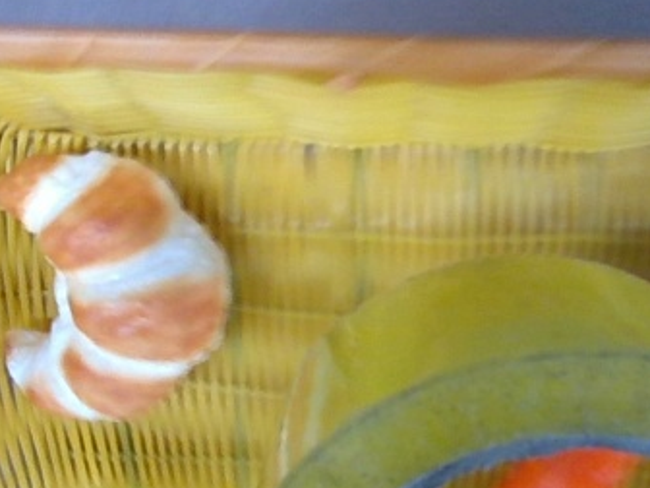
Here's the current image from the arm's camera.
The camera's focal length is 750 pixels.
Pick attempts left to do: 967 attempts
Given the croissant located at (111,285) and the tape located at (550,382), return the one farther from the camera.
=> the croissant
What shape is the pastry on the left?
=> A curved crescent
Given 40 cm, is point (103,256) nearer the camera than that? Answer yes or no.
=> yes
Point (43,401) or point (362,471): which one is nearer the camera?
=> point (362,471)
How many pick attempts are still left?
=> 967 attempts
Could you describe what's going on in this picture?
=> A croissant with browned bands and pale stripes rests in a yellow woven basket. A rounded, yellow-green object fills the lower right corner, with a bit of bright orange-red showing at the bottom edge. The view is somewhat blurry, and a strip of grey surface is visible beyond the basket's rim.
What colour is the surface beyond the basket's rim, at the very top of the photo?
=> It is a bluish grey.
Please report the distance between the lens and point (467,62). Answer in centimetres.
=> 20.6 cm
